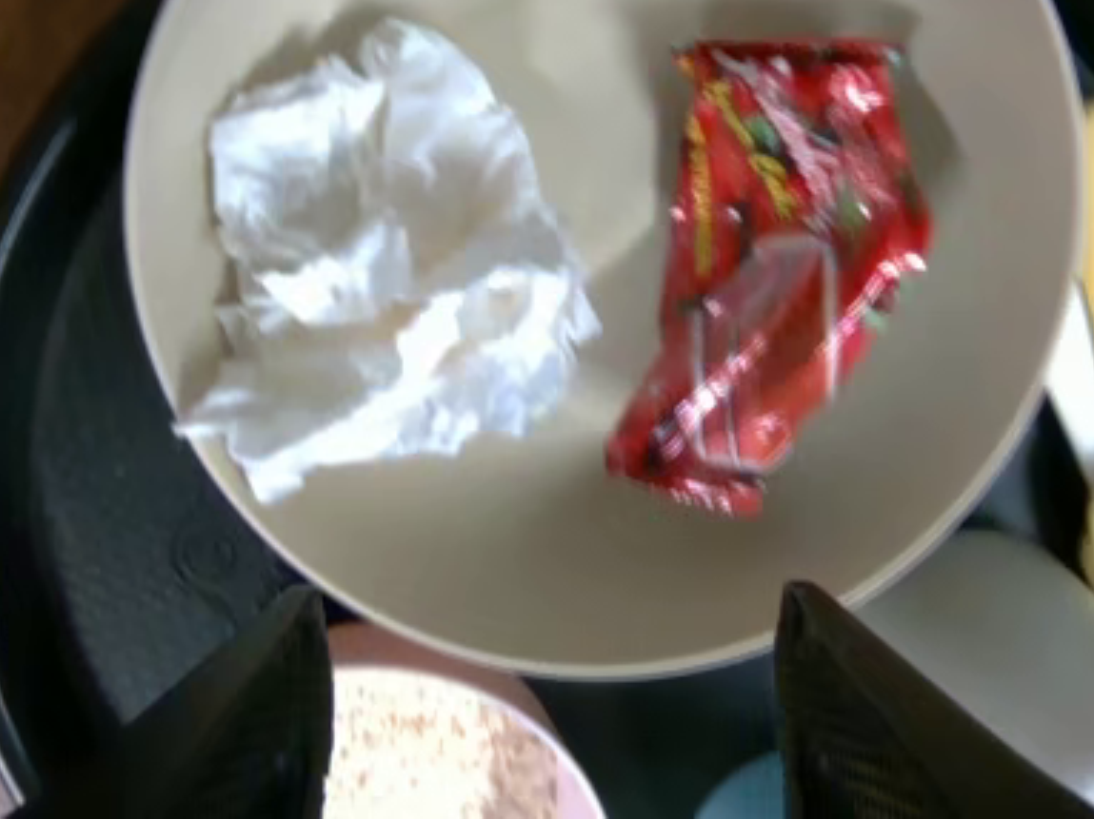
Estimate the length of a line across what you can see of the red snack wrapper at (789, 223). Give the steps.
Actual size: about 11.2 cm
Edge pixels: (734, 515), (825, 41)
Apparent size = sqrt((825 - 734)^2 + (515 - 41)^2) = 483 px
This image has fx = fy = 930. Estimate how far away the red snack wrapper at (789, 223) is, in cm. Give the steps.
Depth = focal length * actual size / apparent size = 930 * 11.2 / 483 = 21.6 cm
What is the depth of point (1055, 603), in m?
0.23
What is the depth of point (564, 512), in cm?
24.3
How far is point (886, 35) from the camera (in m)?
0.22
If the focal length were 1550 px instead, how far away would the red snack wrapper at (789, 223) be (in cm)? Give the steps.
Depth = focal length * actual size / apparent size = 1550 * 11.2 / 483 = 35.9 cm
